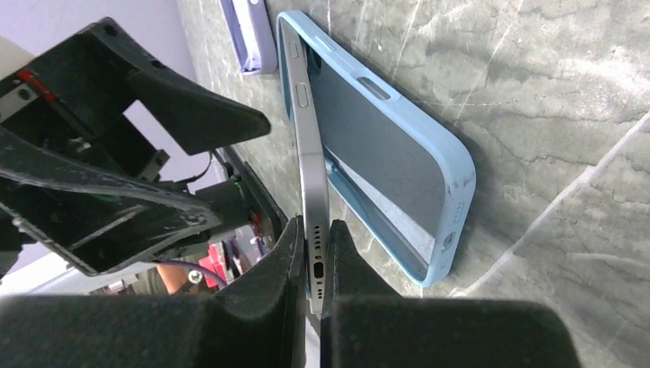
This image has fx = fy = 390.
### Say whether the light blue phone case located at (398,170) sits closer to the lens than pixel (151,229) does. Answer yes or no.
Yes

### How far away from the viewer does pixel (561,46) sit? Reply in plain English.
Pixel (561,46) is at a depth of 9.0cm.

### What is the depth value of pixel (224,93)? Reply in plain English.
The range from the camera to pixel (224,93) is 48.1cm.

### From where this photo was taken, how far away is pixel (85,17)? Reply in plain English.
The camera is separated from pixel (85,17) by 56.8cm.

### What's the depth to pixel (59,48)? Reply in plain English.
Pixel (59,48) appears at a camera distance of 22.5cm.

